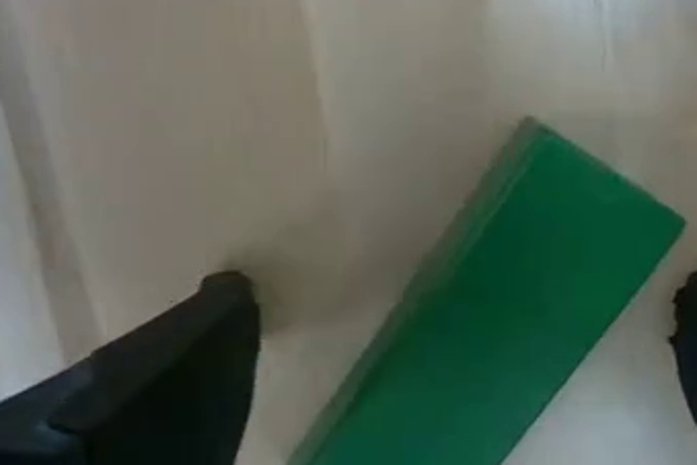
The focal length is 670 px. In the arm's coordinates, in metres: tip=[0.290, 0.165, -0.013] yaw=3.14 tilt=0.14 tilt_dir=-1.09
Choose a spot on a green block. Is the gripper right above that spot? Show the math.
Green block: pixel (478, 338)
Where the gripper would land: (470, 301)
Error right in the picture ≈ 0.001 m
Error up in the picture ≈ 0.002 m
Picture right, in the arm's axes = (cos(yaw), sin(yaw)) = (cos(3.14), sin(3.14)) = (-1.000, 0.002)
Picture up, in the arm's axes = (-sin(yaw), cos(yaw)) = (-0.002, -1.000)
Move = error right × picture right + error up × picture up = 0.001 × (-1.000, 0.002) + 0.002 × (-0.002, -1.000) = (-0.001, -0.002) m
Goal = tip + move = (0.290, 0.165) + (-0.001, -0.002) = (0.289, 0.163) m
Length of the move = √((-0.001)² + (-0.002)²) = 0.002 m
Lined up (within 0.02 m)? 0.002 < 0.02, so yes
